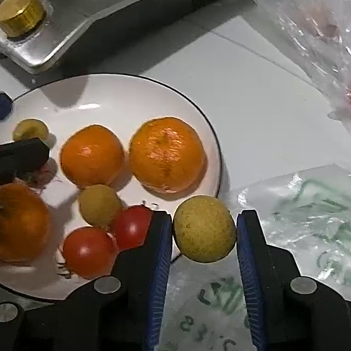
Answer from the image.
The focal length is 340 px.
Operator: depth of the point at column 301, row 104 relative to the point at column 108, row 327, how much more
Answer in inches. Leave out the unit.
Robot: 8
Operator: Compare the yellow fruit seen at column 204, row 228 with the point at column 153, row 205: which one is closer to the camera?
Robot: yellow fruit seen at column 204, row 228
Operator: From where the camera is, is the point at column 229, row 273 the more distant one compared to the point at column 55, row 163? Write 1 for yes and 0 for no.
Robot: 0
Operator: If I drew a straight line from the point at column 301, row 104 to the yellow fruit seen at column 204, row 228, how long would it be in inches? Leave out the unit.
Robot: 8
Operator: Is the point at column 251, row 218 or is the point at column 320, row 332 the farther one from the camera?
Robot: point at column 251, row 218
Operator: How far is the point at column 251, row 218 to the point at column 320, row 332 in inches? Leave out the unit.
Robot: 2
